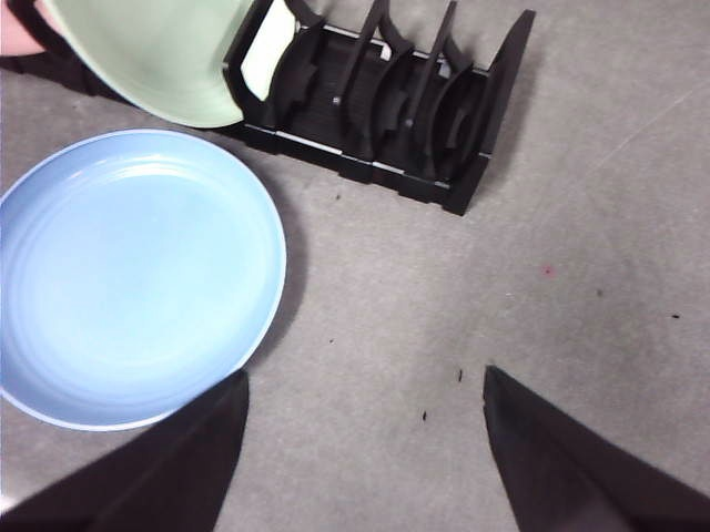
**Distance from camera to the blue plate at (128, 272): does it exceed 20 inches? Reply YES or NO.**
NO.

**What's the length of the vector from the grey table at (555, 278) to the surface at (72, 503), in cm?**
33.0 centimeters.

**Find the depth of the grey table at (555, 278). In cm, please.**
35.0 centimeters.

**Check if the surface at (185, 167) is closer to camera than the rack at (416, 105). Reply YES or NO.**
NO.

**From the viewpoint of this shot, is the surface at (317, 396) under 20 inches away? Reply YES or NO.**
YES.

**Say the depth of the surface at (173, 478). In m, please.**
0.085 meters.

